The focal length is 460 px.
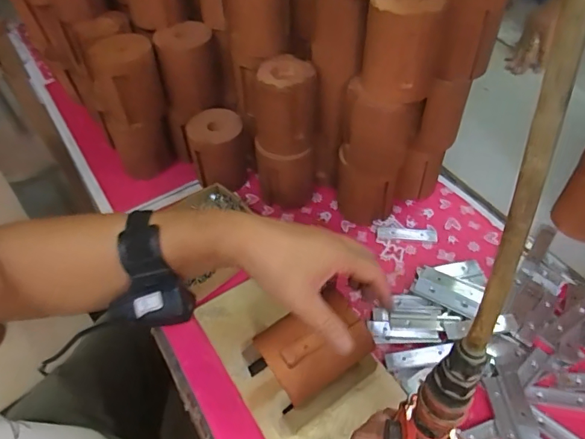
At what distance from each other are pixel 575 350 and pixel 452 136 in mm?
276

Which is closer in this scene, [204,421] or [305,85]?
[204,421]

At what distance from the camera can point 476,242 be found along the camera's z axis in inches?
24.24

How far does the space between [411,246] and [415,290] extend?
75 millimetres

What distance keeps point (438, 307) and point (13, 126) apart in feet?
5.23

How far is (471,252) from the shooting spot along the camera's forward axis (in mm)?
602

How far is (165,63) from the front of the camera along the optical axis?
1.973 ft

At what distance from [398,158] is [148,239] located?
1.033 ft

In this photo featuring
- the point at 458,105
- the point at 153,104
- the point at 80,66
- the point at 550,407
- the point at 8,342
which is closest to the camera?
the point at 550,407

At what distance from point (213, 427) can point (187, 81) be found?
43.3 cm

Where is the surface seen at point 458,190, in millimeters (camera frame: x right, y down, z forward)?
(239, -42, 669)

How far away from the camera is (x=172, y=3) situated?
1.971ft

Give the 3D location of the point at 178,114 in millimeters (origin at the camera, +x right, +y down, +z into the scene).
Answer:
(-163, -150, 650)

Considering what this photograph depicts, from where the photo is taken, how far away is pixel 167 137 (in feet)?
2.22

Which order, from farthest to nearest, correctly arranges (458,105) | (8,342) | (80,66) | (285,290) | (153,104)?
1. (8,342)
2. (80,66)
3. (153,104)
4. (458,105)
5. (285,290)

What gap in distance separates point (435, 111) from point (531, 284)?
238 millimetres

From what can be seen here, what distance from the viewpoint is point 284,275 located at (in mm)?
399

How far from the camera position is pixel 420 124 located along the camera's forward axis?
0.57 meters

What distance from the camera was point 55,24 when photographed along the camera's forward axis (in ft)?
2.22

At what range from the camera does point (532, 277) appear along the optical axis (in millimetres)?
568

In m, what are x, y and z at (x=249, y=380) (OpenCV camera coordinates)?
(-0.047, 0.174, 0.504)

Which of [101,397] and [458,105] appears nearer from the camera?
[458,105]

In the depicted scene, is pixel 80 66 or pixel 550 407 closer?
pixel 550 407
